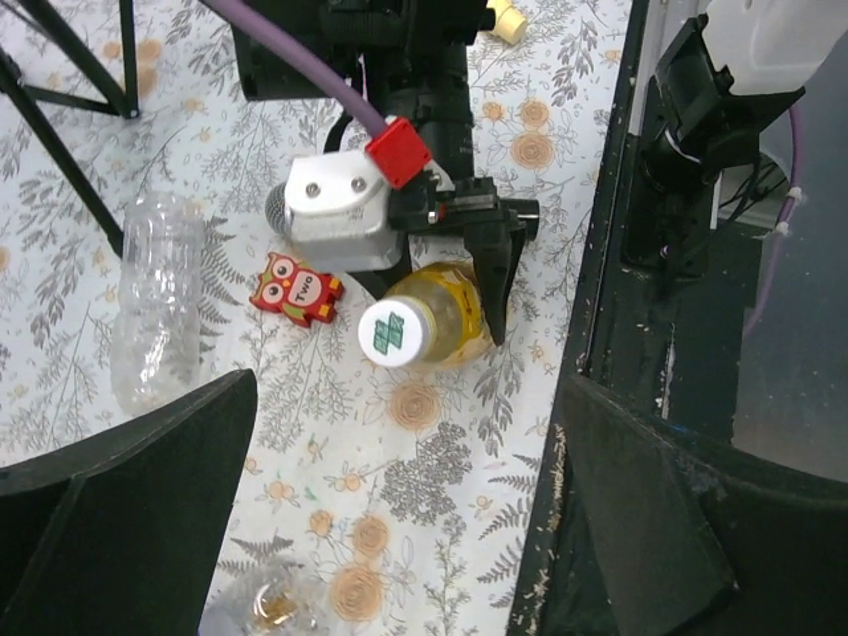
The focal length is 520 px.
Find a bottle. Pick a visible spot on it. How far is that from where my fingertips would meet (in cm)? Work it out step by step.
Where the fingertips would meet: pixel (408, 385), depth ≈ 14.9 cm
Bottle: pixel (154, 370), depth ≈ 42.7 cm
Ahead = object depth - fingertip depth = 42.7 - 14.9 = 27.8 cm
Right of the fingertips ≈ -21.3 cm
Down from the fingertips ≈ 2.1 cm
Distance = sqrt(ahead^2 + right^2 + down^2) = sqrt(27.8^2 + (-21.3)^2 + 2.1^2) = 35.1 cm
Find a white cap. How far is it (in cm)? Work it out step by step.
Location: (395, 327)
Edges: (359, 344), (432, 319)
Size in pixels = sqrt((432 - 359)^2 + (344 - 319)^2) = 77 px
Real size ≈ 3.3 cm
Distance = focal length * real size / size in pixels = 520 * 3.3 / 77 = 22.3 cm
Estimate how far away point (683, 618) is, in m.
0.083
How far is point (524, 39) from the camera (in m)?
0.521
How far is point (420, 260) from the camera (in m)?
0.458
